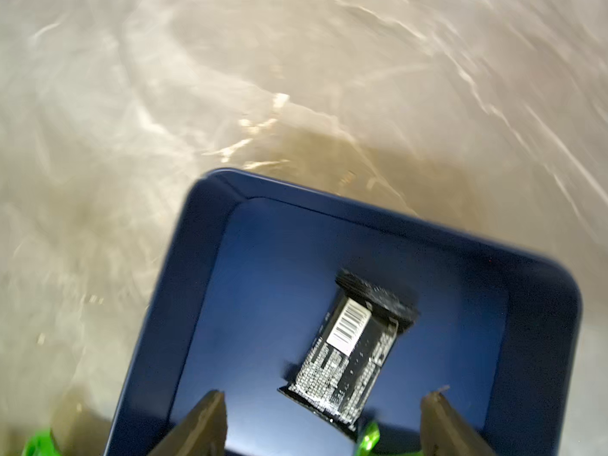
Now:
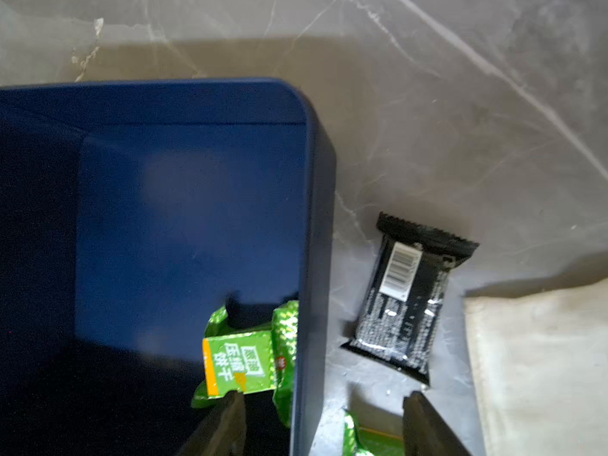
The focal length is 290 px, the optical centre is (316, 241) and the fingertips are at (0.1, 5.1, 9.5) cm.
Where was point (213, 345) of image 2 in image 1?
out of view
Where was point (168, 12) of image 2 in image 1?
[358, 112]
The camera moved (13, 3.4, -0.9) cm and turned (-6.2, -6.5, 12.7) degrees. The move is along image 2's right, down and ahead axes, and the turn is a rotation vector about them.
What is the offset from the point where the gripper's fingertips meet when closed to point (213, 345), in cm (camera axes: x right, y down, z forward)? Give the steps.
Same point in image 1: out of view, so can't triangulate
Depth by eye ≈ 16.7 cm
Right of the camera ≈ -6.0 cm
Down from the camera ≈ 5.6 cm
Offset = (right, down, depth) - fingertips = (-6.0, 5.6, 16.7) - (0.1, 5.1, 9.5) = (-6.1, 0.5, 7.2) cm
Would closing now pinch that exact spot? no
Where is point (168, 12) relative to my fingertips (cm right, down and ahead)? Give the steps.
Same point in image 1: (358, 112)
Lens distortion: small
With the camera's turn undone = (358, 112) rotated by (6.2, 6.5, -12.7) degrees = (360, 59)
Disparity in x = 360 - 168 = 192 px
Pixels from centre = 360 - 316 = 44 px
Depth = (focal length * move right - pixels from centre * move ahead) / disparity = (290 * 13 - 44 * (-0.9)) / 192 = (3770 - (-39.6)) / 192 = 3809.6 / 192 = 19.8 cm
Right of the camera ≈ -10.2 cm
Down from the camera ≈ -14.7 cm
Offset = (right, down, depth) - fingertips = (-10.2, -14.7, 19.8) - (0.1, 5.1, 9.5) = (-10.3, -19.8, 10.3) cm
Would closing now pinch that exact spot? no
